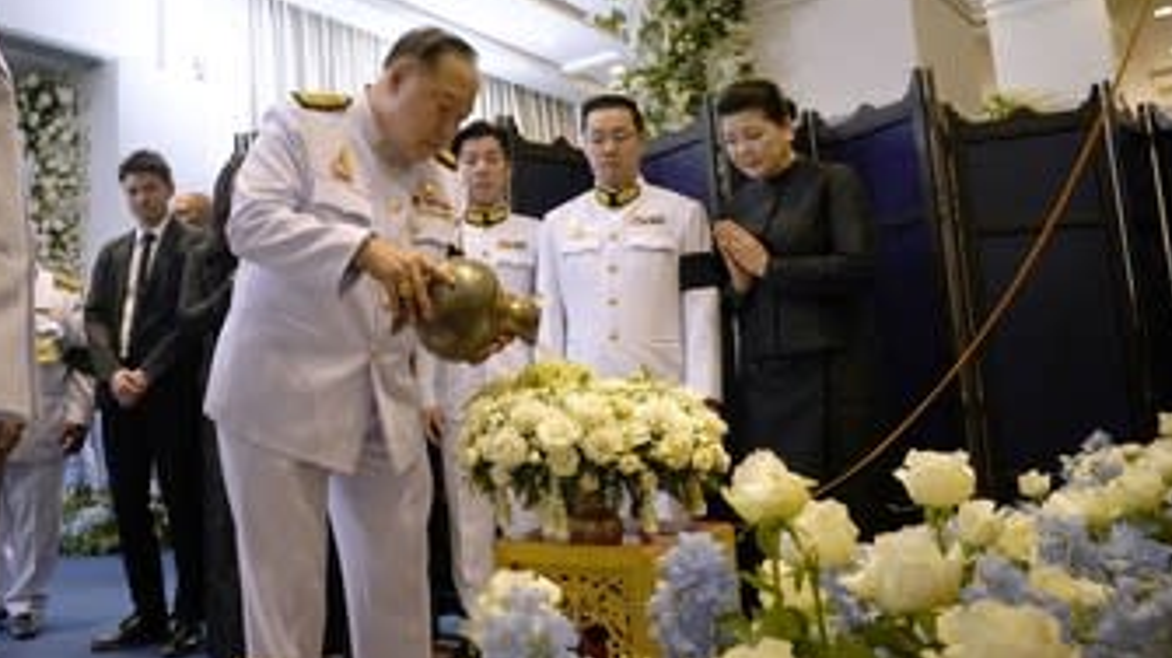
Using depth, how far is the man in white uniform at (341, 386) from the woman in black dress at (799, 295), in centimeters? Roughly 167 cm.
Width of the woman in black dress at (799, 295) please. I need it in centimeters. That'd be about 41 cm.
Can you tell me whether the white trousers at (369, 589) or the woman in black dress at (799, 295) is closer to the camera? The white trousers is closest.
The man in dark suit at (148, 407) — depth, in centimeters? 470 cm.
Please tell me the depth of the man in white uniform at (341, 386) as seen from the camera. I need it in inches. I'd estimate 103 in.
